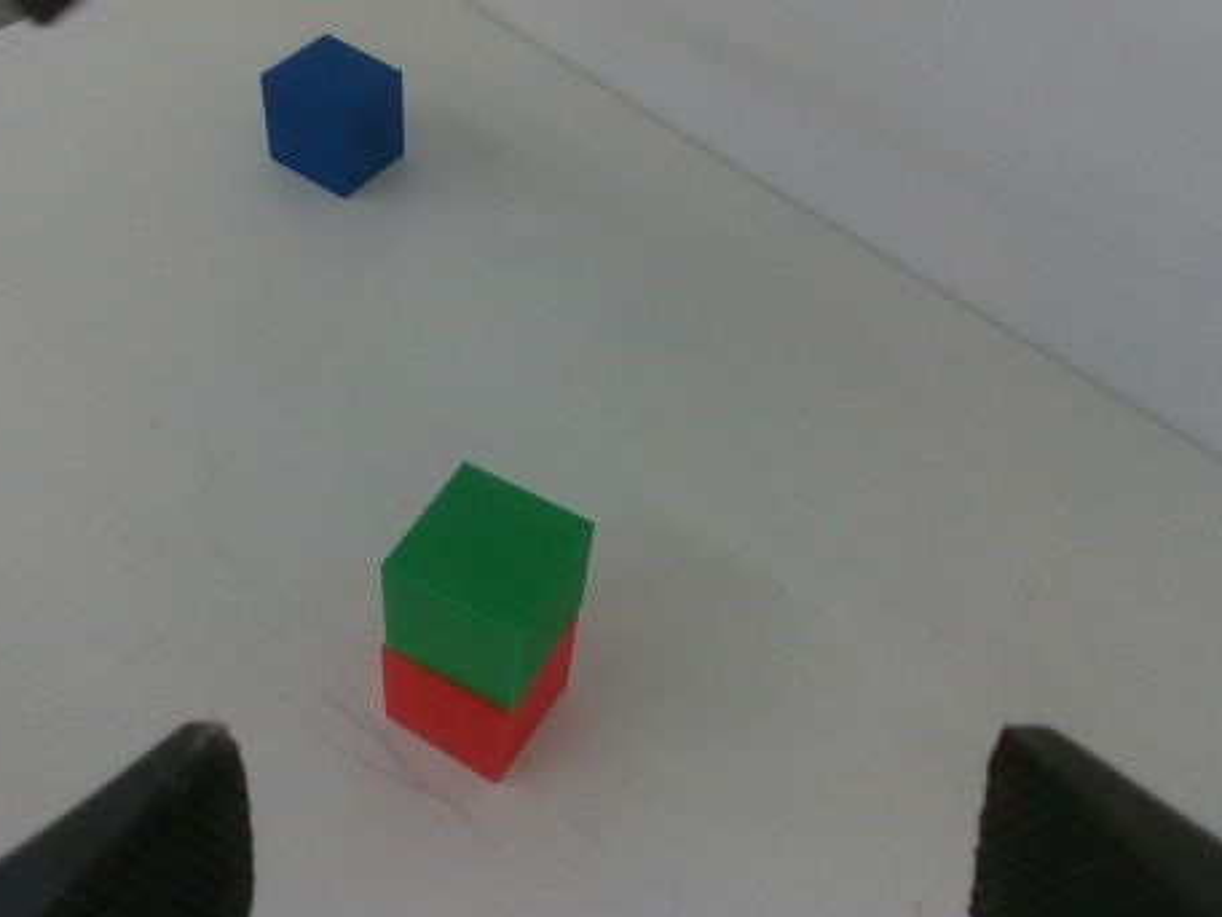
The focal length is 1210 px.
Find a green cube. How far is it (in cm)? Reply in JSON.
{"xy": [483, 583], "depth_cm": 37.8}
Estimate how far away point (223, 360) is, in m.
0.550
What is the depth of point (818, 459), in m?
0.552
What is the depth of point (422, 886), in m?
0.416
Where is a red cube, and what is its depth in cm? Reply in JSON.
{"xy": [472, 709], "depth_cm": 41.2}
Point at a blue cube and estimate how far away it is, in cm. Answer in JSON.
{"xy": [336, 116], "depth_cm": 59.1}
